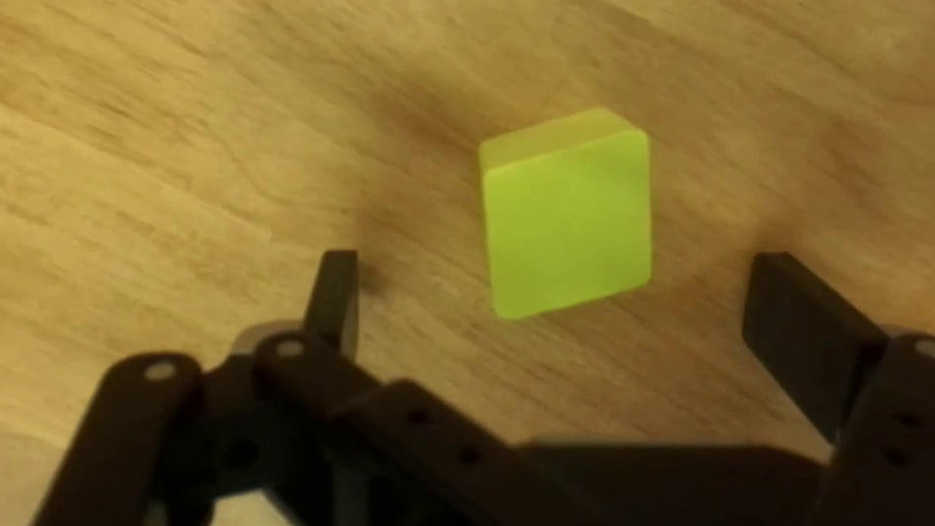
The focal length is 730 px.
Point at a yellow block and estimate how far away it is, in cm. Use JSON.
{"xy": [570, 222], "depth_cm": 12.8}
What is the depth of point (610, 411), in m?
0.172
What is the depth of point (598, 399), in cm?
17.2
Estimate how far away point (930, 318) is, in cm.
16.2
